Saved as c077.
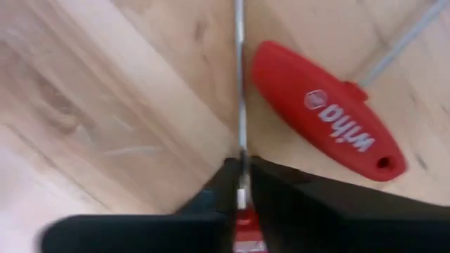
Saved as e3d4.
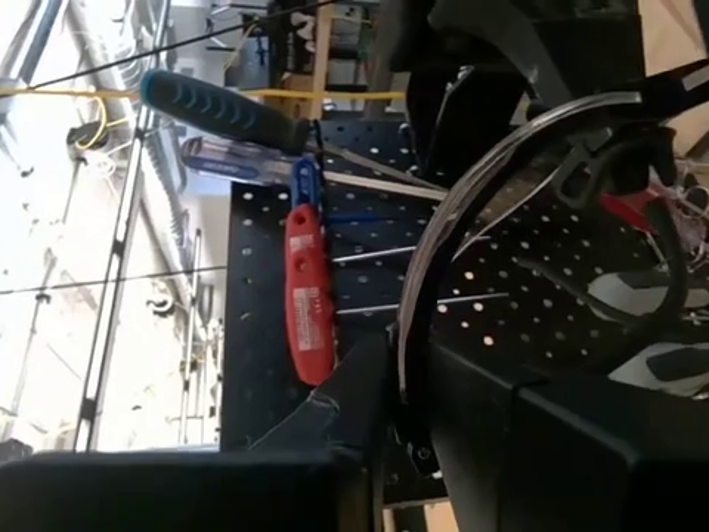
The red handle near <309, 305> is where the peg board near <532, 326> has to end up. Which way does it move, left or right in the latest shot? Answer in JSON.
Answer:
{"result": "left"}
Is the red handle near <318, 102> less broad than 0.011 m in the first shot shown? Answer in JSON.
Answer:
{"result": false}
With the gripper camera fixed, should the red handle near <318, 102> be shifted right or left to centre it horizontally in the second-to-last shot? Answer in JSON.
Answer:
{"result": "left"}
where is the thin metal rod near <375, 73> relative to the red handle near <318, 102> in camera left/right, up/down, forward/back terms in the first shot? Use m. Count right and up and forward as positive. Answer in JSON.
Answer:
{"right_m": 0.022, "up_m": 0.011, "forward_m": 0.005}
